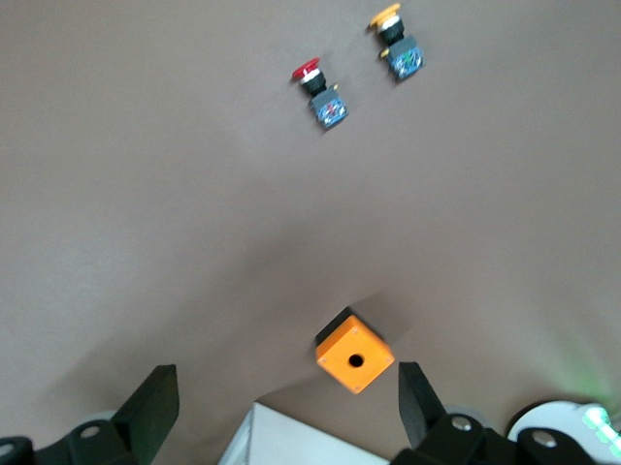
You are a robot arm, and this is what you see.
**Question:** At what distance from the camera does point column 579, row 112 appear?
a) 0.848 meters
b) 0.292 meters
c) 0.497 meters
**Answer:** c

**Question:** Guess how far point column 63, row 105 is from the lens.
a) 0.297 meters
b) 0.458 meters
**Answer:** b

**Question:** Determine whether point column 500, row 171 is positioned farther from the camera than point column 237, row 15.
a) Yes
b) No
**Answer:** a

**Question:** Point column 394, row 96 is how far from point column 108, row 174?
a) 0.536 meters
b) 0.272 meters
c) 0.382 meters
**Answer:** c

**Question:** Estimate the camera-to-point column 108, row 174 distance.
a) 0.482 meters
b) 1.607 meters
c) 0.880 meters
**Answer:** a

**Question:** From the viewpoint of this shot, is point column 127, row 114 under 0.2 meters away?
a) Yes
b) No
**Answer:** b

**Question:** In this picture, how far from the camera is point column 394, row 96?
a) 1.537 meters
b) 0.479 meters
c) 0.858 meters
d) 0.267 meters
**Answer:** b

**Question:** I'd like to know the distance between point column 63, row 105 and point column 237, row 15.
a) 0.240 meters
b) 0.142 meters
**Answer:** a

